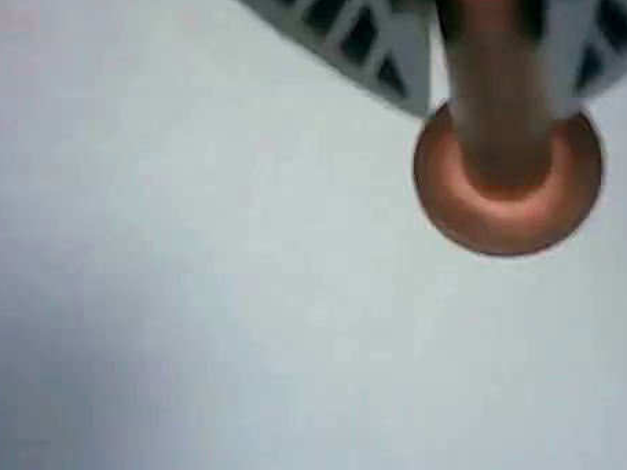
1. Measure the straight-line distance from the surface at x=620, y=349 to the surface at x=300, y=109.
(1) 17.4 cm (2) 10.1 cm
1
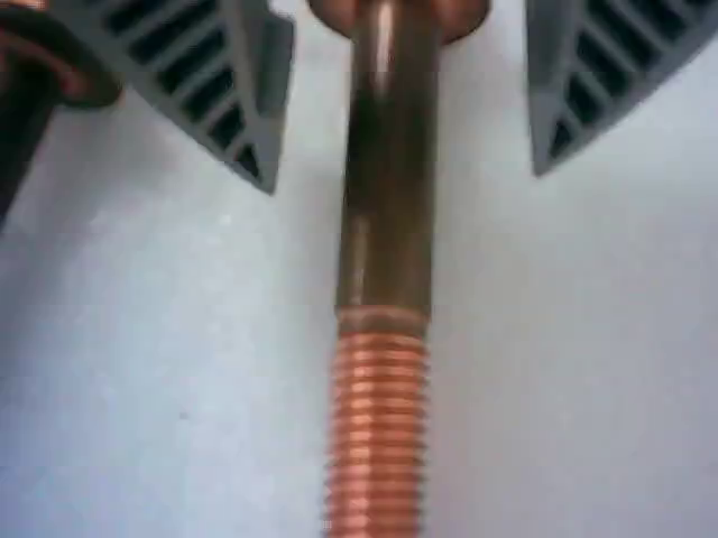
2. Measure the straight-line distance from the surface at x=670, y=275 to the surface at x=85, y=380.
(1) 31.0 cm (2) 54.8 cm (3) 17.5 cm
3
